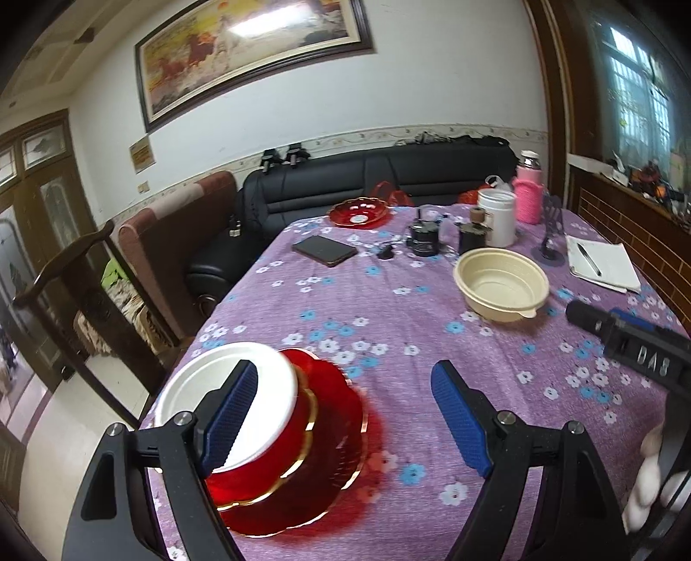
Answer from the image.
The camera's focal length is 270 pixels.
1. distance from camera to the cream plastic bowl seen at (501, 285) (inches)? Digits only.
14.9
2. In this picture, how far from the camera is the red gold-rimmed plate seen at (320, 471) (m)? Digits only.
0.164
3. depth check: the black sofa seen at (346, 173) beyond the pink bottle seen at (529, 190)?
yes
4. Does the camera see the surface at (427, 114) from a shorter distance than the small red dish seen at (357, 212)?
no
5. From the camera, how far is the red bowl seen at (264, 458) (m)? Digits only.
0.141
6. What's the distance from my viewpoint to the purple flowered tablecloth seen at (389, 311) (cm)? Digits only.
38.5
